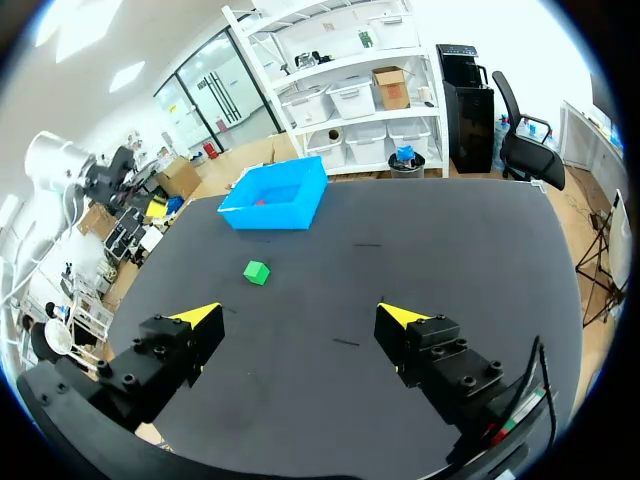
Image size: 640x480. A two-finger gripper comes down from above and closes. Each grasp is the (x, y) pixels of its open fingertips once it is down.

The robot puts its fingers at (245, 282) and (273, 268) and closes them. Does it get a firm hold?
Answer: Yes

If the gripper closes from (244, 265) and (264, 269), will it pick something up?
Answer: No

